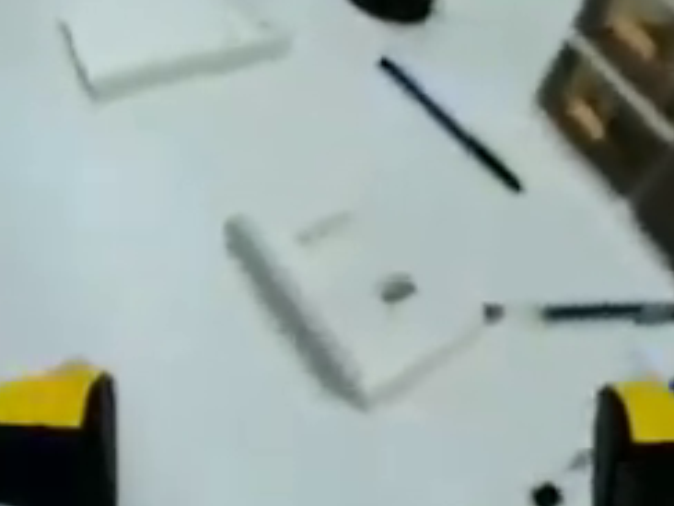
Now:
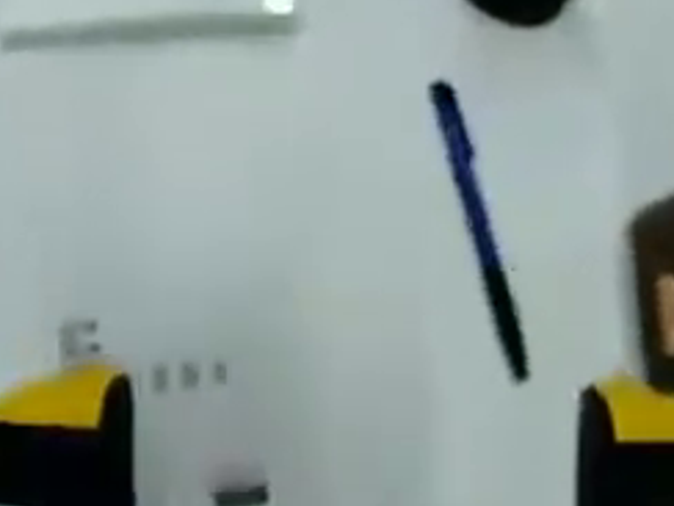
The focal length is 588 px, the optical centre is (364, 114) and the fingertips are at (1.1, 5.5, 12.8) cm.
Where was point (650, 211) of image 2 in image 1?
[544, 83]
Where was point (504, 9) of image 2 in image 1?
[397, 15]
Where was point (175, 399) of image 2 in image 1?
[319, 245]
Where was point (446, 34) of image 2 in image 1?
[371, 35]
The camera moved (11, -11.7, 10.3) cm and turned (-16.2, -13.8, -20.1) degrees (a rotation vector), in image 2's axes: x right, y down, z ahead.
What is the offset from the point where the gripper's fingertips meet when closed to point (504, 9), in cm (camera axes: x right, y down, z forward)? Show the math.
Same point in image 1: (397, 15)
Lens distortion: small
Corrected for the turn = (397, 15) rotated by (16.2, 13.8, 20.1) degrees = (622, -130)
Shift in y = -130 - 9 = -139 px
Pixels from centre = -130 - 114 = -244 px
Depth = (focal length · move down - pixels from centre · move ahead) / shift = (588 · (-11.7) - (-244) · 10.3) / (-139) = (-6879.6 - (-2513.2)) / (-139) = -4366.4 / (-139) = 31.4 cm
Right of the camera ≈ 7.7 cm
Down from the camera ≈ -5.8 cm
Offset = (right, down, depth) - fingertips = (7.7, -5.8, 31.4) - (1.1, 5.5, 12.8) = (6.6, -11.3, 18.6) cm
Between the fingers? no
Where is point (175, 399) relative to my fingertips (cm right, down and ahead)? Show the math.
Same point in image 1: (319, 245)
Lens distortion: too large to triangulate
Estimated depth ≈ 18.4 cm
Right of the camera ≈ -6.7 cm
Down from the camera ≈ 10.1 cm
Offset = (right, down, depth) - fingertips = (-6.7, 10.1, 18.4) - (1.1, 5.5, 12.8) = (-7.8, 4.6, 5.6) cm
Between the fingers? no
